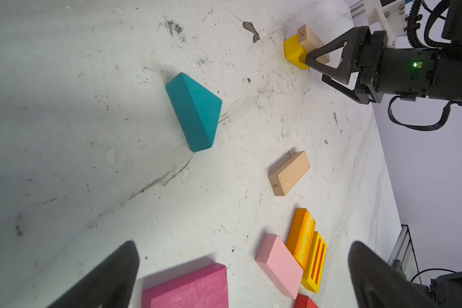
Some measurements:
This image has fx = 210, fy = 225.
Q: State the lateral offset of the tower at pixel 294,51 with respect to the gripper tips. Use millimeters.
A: right 80 millimeters
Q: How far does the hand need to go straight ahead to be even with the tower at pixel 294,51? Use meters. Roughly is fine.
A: about 0.28 meters
